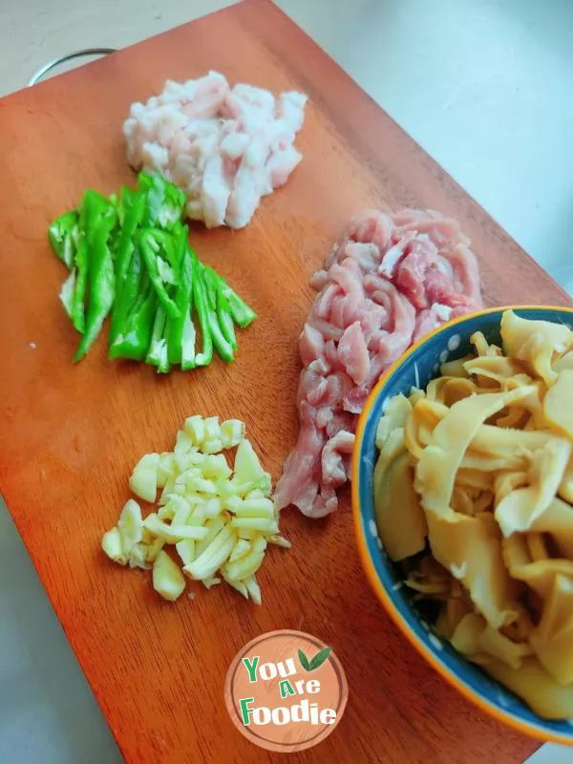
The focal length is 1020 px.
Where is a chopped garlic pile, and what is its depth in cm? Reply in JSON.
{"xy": [199, 512], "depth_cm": 45.1}
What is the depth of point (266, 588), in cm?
44.3
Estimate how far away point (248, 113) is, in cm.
54.6
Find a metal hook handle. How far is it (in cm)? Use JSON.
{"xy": [66, 58], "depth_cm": 71.0}
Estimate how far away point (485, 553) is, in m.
0.357
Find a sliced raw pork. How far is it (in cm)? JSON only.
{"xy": [370, 335], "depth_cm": 47.7}
